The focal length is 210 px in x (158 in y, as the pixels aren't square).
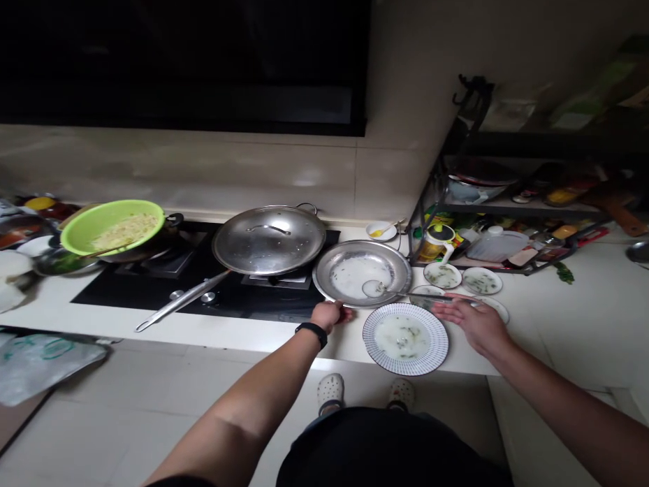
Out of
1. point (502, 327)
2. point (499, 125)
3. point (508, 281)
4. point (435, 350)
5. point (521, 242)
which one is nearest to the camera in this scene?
point (502, 327)

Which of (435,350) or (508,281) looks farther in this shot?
(508,281)

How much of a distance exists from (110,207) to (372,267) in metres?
0.827

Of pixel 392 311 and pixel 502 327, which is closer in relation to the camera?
pixel 502 327

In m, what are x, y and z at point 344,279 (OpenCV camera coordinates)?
(0.068, 0.156, 0.700)

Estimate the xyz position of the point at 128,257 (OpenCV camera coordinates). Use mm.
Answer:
(-607, 60, 753)

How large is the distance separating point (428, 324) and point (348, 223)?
20.97 inches

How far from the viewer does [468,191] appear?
46.1 cm

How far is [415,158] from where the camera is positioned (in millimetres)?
874

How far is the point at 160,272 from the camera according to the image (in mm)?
801

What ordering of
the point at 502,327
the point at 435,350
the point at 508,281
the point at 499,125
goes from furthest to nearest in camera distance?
the point at 508,281
the point at 435,350
the point at 499,125
the point at 502,327

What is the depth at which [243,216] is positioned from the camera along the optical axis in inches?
27.57

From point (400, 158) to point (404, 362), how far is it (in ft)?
3.217

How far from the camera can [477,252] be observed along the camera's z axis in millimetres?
661

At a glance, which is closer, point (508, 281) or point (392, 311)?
point (392, 311)

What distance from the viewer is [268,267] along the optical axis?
0.578 metres

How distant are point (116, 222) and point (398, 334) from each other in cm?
98.7

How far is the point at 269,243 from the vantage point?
2.064 ft

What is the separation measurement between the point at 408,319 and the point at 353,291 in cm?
19.4

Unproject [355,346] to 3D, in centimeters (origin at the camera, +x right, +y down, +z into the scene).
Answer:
(8.5, 37.5, 57.9)

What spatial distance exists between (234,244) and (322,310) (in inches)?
13.68

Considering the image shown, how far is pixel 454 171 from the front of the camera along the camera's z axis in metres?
0.432

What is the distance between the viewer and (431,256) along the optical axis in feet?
2.258
